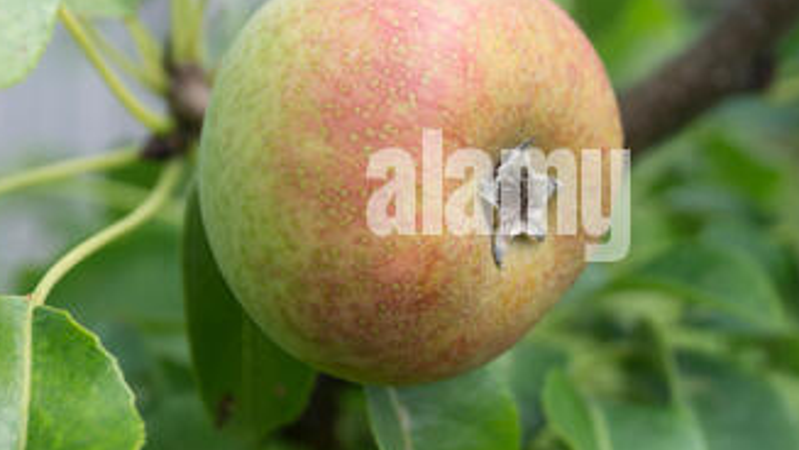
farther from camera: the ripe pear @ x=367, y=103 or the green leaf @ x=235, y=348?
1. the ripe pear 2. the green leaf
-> 2.
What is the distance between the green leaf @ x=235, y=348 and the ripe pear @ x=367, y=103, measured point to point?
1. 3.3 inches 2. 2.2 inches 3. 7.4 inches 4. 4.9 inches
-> 2.
